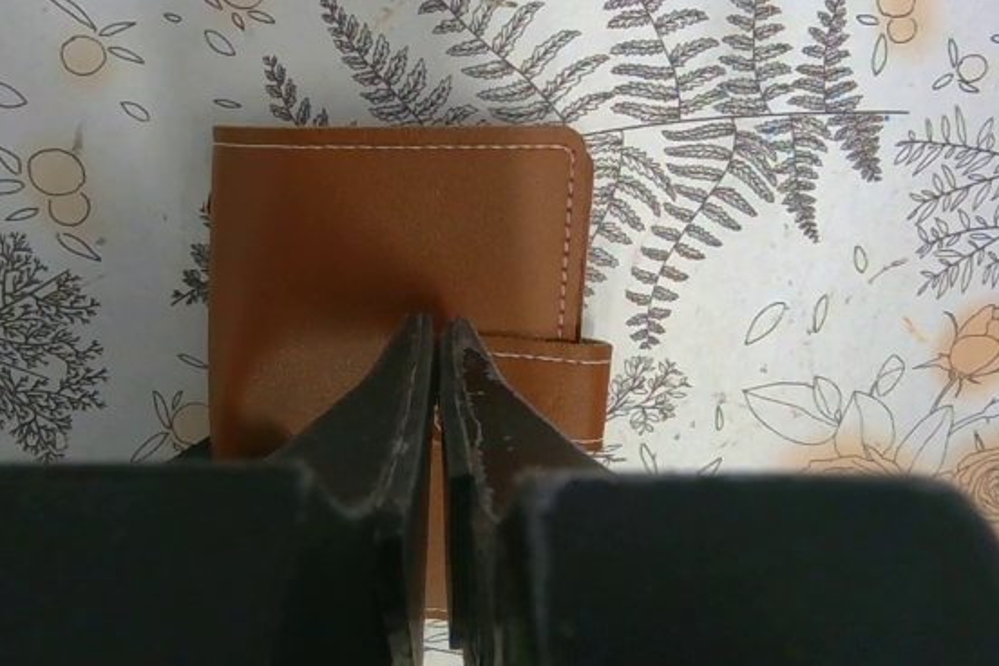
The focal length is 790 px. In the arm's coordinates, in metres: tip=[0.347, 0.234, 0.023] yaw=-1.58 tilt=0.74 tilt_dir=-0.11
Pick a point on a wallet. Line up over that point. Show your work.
Wallet: pixel (379, 223)
Where the gripper would land: (429, 311)
Offset right in the picture ≈ -0.010 m
Offset up in the picture ≈ 0.021 m
Picture right, in the arm's axes = (cos(yaw), sin(yaw)) = (cos(-1.58), sin(-1.58)) = (-0.009, -1.000)
Picture up, in the arm's axes = (-sin(yaw), cos(yaw)) = (1.000, -0.009)
Move = offset right * picture right + offset up * picture up = -0.010 * (-0.009, -1.000) + 0.021 * (1.000, -0.009) = (0.021, 0.010) m
Goal = tip + move = (0.347, 0.234) + (0.021, 0.010) = (0.368, 0.244) m
Distance to move = sqrt(0.021^2 + 0.010^2) = 0.023 m
Lined up before moving (within 0.02 m)? 0.023 >= 0.02, so no
